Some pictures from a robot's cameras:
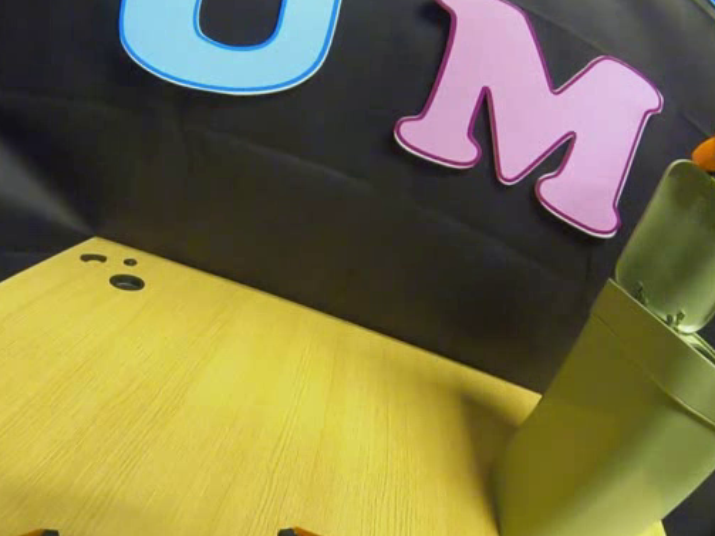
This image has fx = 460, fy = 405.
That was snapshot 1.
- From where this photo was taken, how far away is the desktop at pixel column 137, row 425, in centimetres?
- 35.4 cm
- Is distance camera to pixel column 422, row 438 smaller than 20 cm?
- No
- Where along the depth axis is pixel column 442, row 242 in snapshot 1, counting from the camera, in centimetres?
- 65.9 cm
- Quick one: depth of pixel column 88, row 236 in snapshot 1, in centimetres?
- 66.6 cm
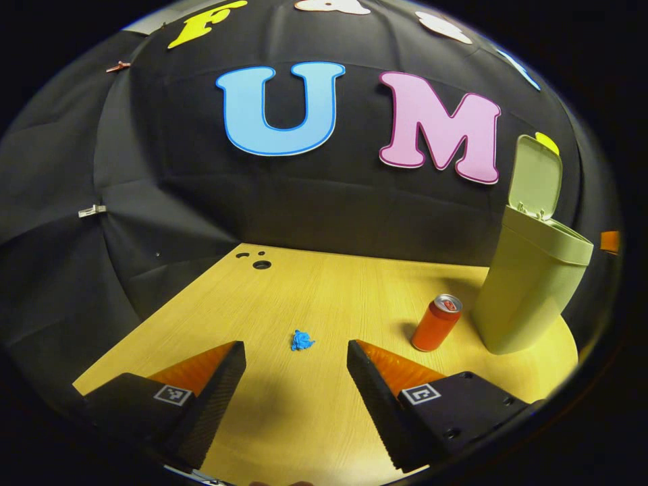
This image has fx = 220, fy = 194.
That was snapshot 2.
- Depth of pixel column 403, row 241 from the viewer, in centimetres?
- 60.9 cm
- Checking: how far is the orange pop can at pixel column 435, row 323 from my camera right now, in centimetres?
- 29.7 cm
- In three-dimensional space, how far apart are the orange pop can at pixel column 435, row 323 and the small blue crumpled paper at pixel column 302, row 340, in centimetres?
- 22.9 cm
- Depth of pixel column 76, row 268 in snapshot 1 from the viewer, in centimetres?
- 59.7 cm
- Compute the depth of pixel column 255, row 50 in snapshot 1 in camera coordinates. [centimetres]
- 53.5 cm
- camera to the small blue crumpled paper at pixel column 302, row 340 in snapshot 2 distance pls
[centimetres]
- 33.7 cm
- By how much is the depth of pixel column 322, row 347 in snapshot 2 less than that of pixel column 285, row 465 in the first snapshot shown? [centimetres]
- 6.1 cm
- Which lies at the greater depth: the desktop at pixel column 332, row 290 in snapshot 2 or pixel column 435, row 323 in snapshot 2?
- The desktop at pixel column 332, row 290 in snapshot 2
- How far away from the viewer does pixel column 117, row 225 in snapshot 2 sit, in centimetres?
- 44.4 cm
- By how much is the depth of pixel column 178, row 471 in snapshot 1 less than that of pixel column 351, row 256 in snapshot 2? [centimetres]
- 34.7 cm
